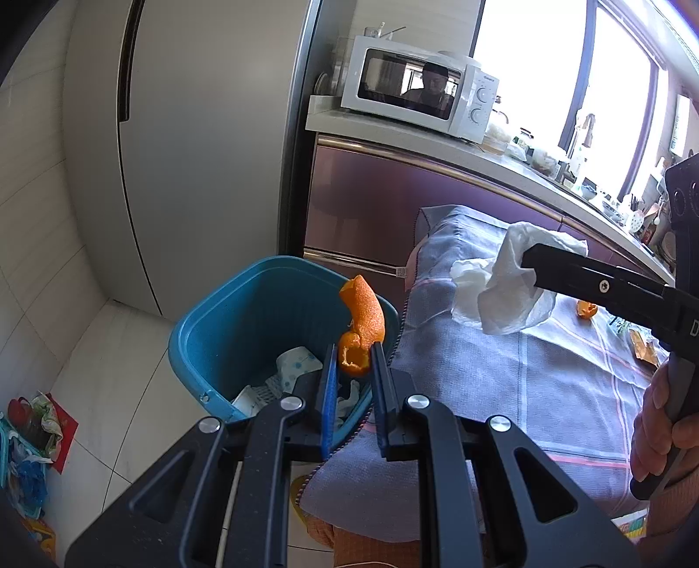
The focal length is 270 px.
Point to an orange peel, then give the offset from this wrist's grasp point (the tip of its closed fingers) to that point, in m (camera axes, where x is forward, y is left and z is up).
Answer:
[361, 326], offset (0.003, -0.005, 0.013)

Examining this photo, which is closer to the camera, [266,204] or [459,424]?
[459,424]

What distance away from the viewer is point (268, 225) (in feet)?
2.023

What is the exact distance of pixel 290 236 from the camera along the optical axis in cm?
71.3

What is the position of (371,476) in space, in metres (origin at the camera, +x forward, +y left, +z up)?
(0.130, -0.011, -0.115)

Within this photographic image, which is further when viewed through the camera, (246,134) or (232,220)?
(232,220)

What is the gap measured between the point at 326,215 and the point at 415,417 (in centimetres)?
66.1

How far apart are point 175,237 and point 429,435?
0.810 meters

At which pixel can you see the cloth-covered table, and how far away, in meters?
(546, 376), 0.186 meters

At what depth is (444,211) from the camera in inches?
18.51

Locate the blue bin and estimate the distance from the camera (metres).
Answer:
(219, 323), 0.274 metres

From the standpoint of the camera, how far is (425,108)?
65.5 cm

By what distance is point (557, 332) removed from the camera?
23.0 centimetres

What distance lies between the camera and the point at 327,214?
69.0cm

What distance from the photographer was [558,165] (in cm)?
91.3

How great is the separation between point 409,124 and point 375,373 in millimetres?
844

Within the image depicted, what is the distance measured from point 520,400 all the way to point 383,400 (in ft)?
0.506

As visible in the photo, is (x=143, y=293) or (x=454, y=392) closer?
(x=454, y=392)

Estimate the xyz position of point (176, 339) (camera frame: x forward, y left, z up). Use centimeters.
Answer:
(20.6, 16.2, -5.2)

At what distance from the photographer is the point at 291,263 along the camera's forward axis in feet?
1.072
